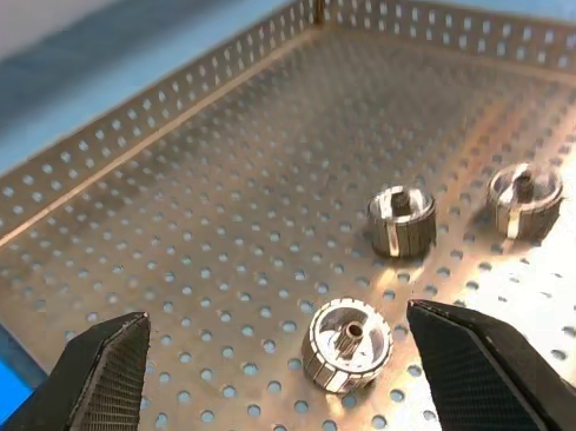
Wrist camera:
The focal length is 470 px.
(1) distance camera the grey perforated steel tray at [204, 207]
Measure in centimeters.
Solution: 29.9 centimeters
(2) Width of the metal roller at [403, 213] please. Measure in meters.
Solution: 0.033 meters
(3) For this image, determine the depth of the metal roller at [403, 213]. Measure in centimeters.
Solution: 25.5 centimeters
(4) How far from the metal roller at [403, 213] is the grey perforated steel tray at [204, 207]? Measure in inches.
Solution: 4.7 inches
